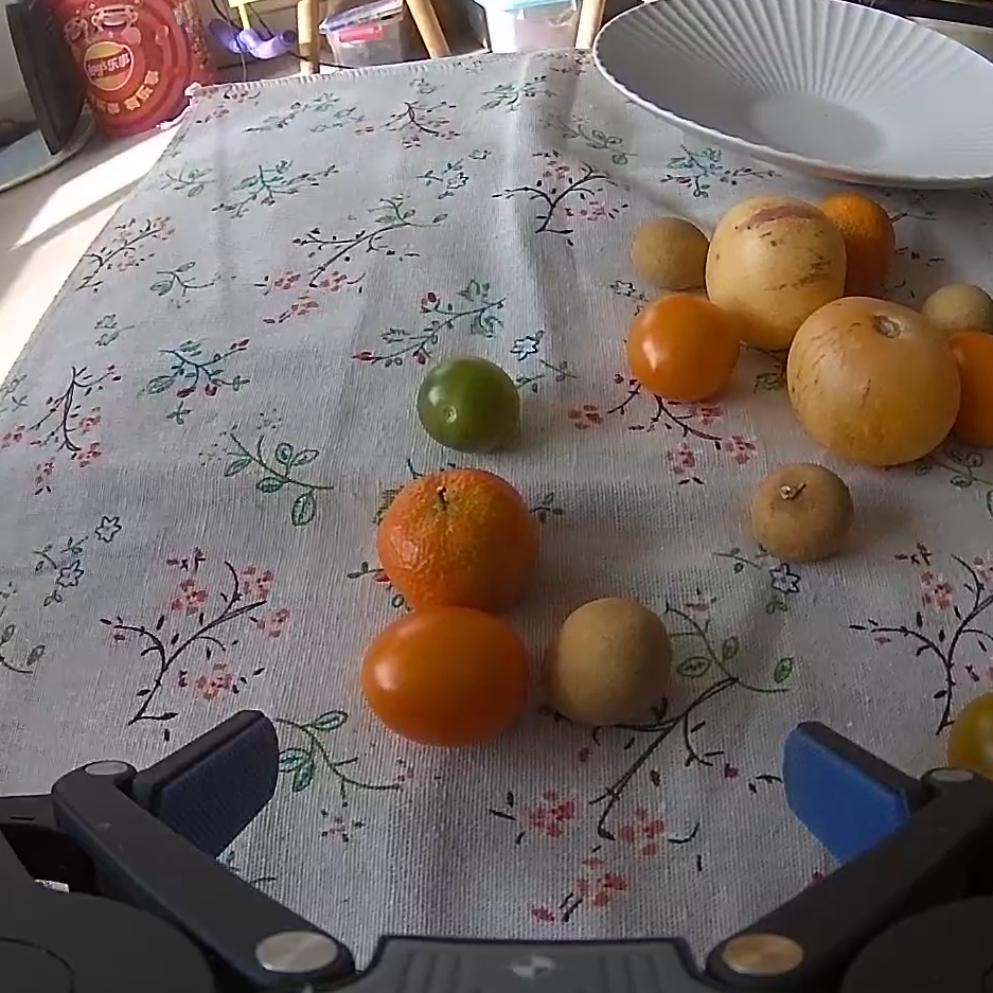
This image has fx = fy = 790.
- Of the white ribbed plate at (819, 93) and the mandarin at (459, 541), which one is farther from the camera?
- The white ribbed plate is further.
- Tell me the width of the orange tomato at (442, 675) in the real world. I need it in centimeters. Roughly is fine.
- Around 4 centimeters, I'd say.
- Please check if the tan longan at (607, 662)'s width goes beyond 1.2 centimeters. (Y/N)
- Y
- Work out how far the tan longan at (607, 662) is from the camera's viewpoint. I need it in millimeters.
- 161 millimeters from the camera.
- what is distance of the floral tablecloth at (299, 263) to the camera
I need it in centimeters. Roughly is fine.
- Close to 28 centimeters.
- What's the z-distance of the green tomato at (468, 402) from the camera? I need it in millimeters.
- 205 millimeters, roughly.
